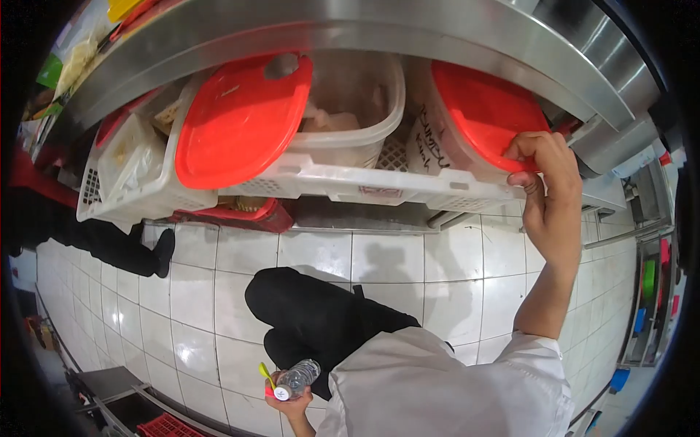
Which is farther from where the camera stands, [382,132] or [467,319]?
[467,319]

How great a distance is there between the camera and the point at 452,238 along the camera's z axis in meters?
0.894

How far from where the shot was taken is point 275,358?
0.618 m

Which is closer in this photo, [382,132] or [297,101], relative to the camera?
[297,101]

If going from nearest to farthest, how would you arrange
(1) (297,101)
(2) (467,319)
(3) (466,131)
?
(1) (297,101), (3) (466,131), (2) (467,319)

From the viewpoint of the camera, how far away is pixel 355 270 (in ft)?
2.835

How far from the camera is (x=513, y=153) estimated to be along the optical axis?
16.4cm

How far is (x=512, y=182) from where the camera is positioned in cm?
17.3

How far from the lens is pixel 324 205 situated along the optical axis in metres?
0.730

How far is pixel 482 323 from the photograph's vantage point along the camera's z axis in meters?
0.800

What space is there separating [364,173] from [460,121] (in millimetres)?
104

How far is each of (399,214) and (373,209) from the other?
90mm

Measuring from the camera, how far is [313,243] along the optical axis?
872mm

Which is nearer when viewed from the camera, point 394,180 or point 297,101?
point 297,101

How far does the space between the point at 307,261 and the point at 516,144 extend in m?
0.808

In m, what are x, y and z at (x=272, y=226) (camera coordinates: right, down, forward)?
(-0.225, 0.024, 0.619)

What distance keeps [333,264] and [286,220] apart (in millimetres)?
311

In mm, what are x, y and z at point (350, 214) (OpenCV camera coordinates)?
(0, -12, 735)

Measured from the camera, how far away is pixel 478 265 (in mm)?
873

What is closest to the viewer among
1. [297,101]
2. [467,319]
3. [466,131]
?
[297,101]

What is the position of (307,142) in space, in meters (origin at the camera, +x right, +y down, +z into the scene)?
(-0.036, -0.064, 0.177)

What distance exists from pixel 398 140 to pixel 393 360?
0.414 metres

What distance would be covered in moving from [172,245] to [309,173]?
1.048m
